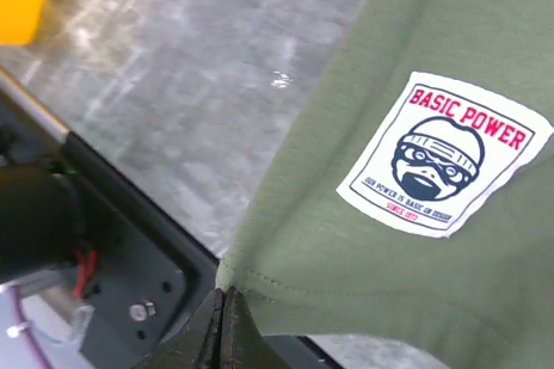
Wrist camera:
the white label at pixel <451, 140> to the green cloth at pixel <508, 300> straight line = 0.06 meters.
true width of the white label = 0.05 meters.
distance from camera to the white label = 0.16 meters.
